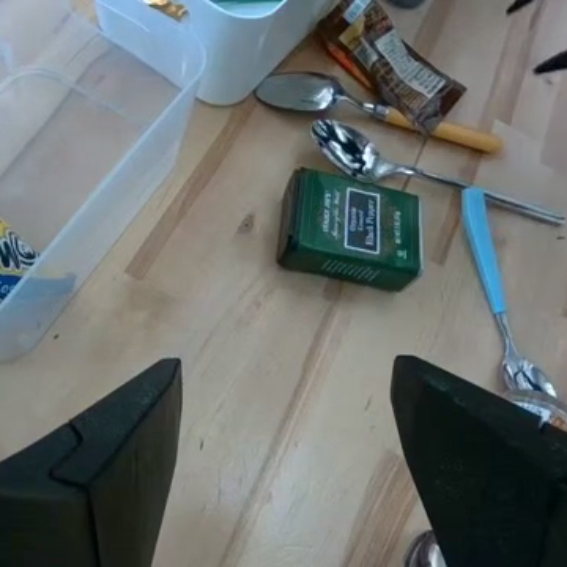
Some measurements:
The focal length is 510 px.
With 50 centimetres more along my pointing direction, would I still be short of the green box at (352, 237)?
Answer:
no
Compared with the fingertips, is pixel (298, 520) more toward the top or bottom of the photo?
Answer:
bottom
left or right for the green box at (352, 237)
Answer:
right
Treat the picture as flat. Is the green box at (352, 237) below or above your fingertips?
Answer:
above
